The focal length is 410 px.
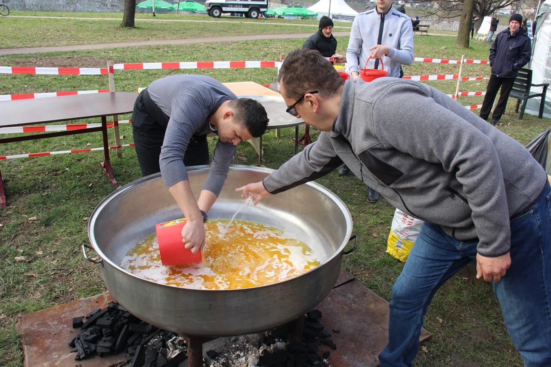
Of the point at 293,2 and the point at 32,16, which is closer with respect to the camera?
the point at 32,16

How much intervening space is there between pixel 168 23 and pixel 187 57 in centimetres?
898

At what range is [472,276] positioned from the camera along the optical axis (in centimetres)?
339

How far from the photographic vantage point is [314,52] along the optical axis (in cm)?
168

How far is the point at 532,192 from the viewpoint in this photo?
1598 millimetres

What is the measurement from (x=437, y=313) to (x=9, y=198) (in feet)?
13.4

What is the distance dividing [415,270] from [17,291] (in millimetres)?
2706

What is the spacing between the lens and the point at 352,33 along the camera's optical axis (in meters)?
4.56

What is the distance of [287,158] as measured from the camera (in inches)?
219

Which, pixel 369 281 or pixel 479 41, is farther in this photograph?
pixel 479 41

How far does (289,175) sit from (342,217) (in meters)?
0.38

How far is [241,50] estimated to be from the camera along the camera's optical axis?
13.9 m

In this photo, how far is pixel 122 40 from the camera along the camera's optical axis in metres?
14.5

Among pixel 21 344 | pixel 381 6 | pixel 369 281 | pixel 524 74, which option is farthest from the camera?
pixel 524 74

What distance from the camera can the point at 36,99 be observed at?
4574mm

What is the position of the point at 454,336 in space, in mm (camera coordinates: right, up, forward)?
(1201, -1024, 2779)

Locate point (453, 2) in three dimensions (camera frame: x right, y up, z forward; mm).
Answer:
(13447, 13625, 31266)

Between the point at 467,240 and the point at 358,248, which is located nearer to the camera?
the point at 467,240

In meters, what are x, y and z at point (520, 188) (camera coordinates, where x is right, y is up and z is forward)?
(0.94, -0.02, 1.59)

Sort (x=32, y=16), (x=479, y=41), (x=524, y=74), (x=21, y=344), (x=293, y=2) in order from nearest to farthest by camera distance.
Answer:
(x=21, y=344)
(x=524, y=74)
(x=32, y=16)
(x=479, y=41)
(x=293, y=2)

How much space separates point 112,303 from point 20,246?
4.50ft

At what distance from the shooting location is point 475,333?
9.25 ft

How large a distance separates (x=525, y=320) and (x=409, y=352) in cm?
65
